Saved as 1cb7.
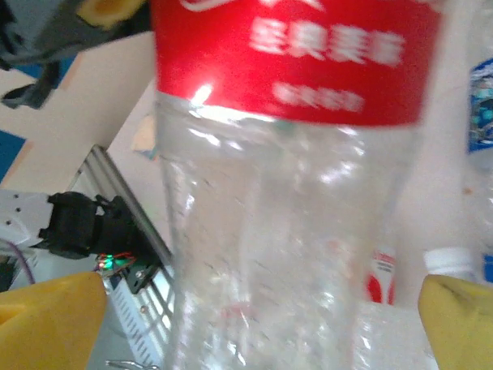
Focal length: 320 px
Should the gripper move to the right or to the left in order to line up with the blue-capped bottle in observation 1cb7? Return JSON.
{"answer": "right"}
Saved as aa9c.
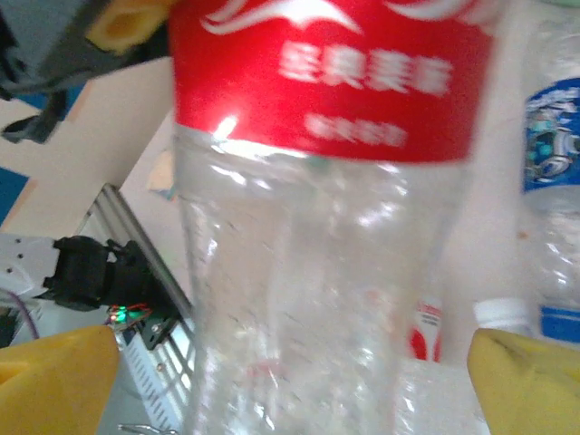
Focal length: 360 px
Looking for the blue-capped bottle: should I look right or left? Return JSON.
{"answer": "right"}
